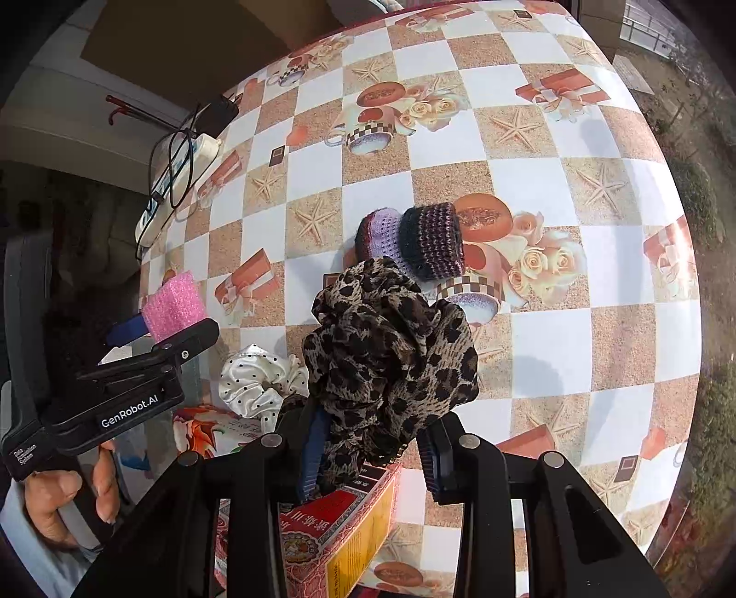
closest to lens, the white polka-dot scrunchie at 259,379 or the red carton at 340,533	red carton
range to the leopard-print scrunchie at 391,349 (centimeters)	8
depth reading for pixel 328,545 (centimeters)	11
the leopard-print scrunchie at 391,349 to the white polka-dot scrunchie at 259,379 dist (centimeters)	16
